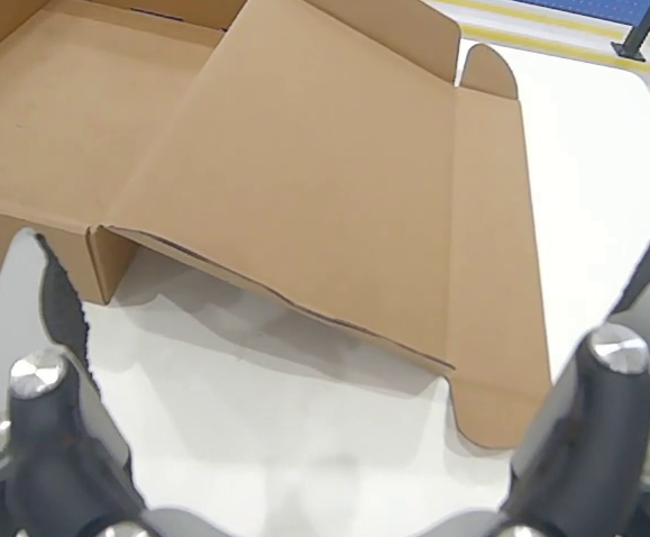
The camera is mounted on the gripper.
Input: Report the depth value at the spot at column 267, row 489. Answer in mm. A rough figure will do.
Output: 272 millimetres.
Input: Report the depth value at the spot at column 220, row 235. Answer in mm. A rough figure will do.
Output: 280 millimetres.
Input: Report the depth value at the spot at column 23, row 128. Answer in mm. A rough figure will do.
Output: 388 millimetres.
Input: Report the depth value at the spot at column 369, row 452. Answer in mm. A rough figure will do.
Output: 290 millimetres.
